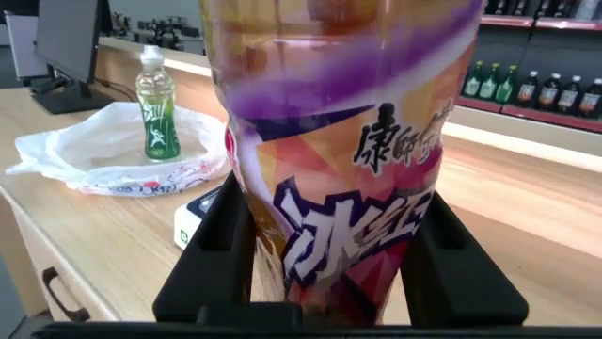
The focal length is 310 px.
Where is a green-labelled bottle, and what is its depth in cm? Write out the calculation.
Pixel: (506, 88)
Opposite edges: (499, 103), (517, 66)
Size in the image = sqrt((517 - 499)**2 + (103 - 66)**2) = 41 px
Physical size ~ 20.7 cm
Distance = focal length * physical size / size in the image = 310 * 20.7 / 41 = 156.5 cm
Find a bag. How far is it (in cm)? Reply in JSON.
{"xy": [87, 154], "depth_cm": 55.8}
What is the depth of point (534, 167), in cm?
43.2
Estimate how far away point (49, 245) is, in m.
0.371
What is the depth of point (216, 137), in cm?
59.1
